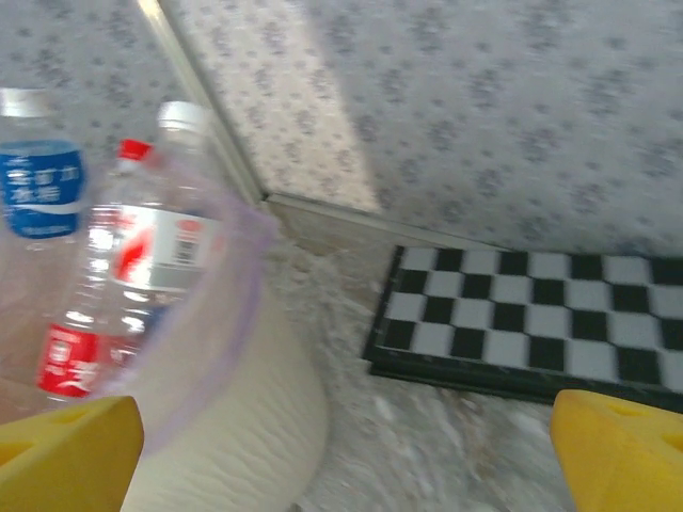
[INFO] the red cap located at 131,149 L-R distance from jaws: 167 mm to the left
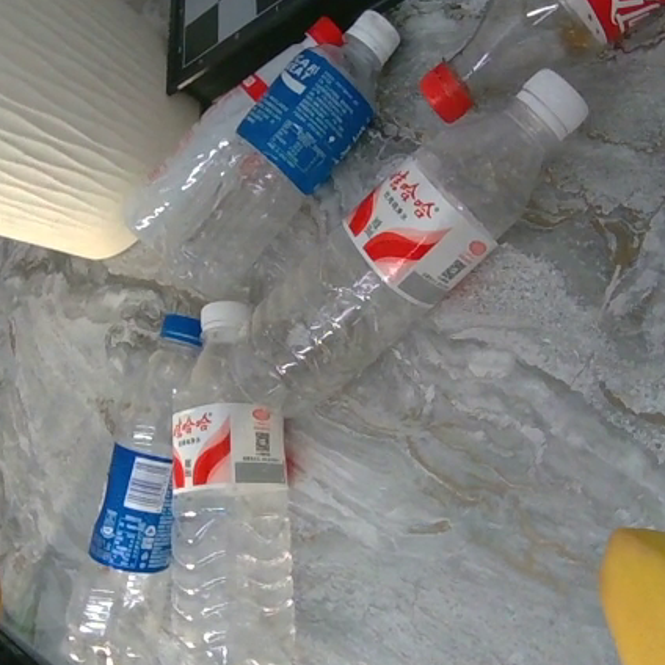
[INFO] the white-capped bottle located at 234,612 L-R distance from jaws: 34 mm to the left
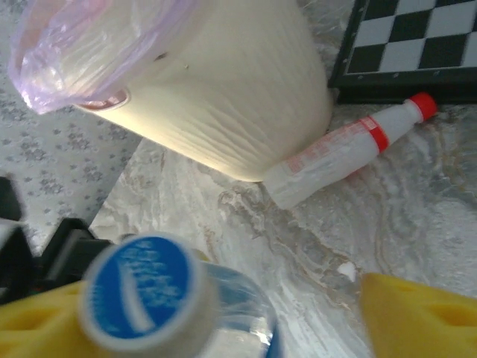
[INFO] the red cap located at 425,102 L-R distance from jaws: 201 mm to the right
